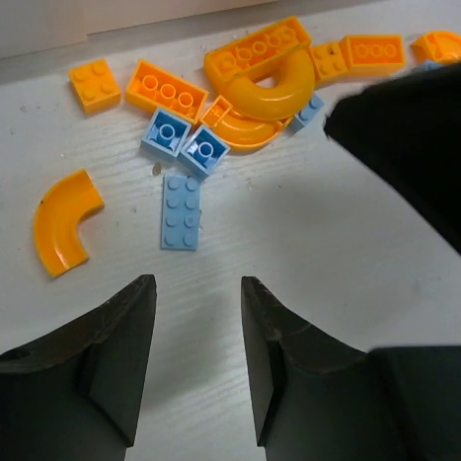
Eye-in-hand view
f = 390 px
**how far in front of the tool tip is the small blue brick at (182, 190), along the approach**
4.2 centimetres

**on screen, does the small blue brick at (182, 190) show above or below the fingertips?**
above

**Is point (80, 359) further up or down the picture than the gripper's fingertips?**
down

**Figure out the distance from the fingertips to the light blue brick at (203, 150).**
5.9 centimetres

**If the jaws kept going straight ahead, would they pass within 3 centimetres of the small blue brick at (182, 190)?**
yes

